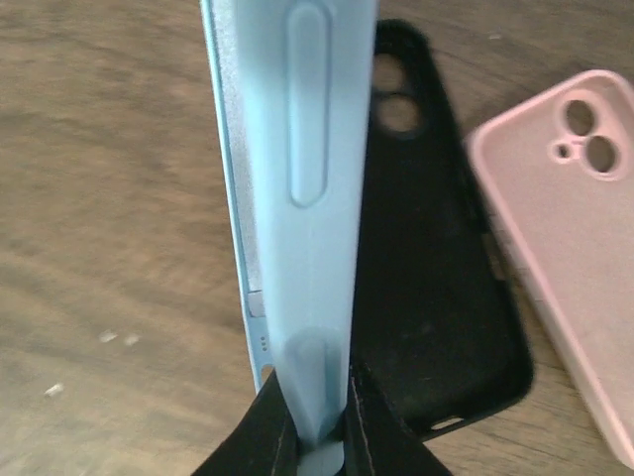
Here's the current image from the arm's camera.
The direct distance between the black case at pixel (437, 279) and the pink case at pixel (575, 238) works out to 2.3 inches.
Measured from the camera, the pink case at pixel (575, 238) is 6.1 inches away.
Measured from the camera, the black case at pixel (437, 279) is 5.9 inches away.
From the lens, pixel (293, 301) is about 2.2 inches away.
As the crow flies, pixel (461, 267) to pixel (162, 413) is 4.9 inches.
